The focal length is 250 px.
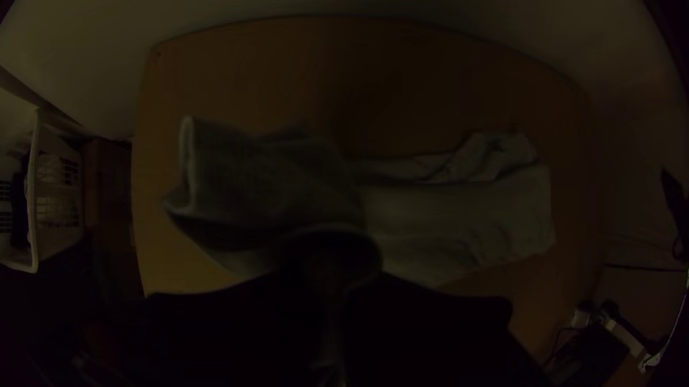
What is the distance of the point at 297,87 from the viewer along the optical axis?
1.002ft

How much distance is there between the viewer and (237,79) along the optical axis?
0.30m

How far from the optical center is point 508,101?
0.35 meters

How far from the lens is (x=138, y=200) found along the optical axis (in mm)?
270

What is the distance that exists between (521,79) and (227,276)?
0.64 metres

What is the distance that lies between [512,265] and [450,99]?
0.972 ft

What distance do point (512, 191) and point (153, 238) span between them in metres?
0.55

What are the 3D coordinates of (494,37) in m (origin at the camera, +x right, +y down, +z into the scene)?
(0.364, -0.351, 0.367)

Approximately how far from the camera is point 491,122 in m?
0.34

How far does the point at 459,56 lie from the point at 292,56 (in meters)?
0.29

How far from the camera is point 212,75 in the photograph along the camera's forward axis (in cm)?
29.4

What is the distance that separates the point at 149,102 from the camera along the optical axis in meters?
0.28

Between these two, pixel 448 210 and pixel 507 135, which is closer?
pixel 448 210

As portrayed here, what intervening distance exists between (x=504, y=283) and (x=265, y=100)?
1.525 feet

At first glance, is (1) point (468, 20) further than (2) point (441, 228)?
Yes

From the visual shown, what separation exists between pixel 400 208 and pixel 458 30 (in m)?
0.41

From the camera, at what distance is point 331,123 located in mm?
306

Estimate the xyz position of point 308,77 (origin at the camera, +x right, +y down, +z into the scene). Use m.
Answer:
(-0.028, -0.161, 0.308)

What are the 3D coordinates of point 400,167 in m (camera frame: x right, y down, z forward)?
(0.092, -0.037, 0.308)

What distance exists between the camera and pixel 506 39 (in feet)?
1.20

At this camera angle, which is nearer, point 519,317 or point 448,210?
point 448,210
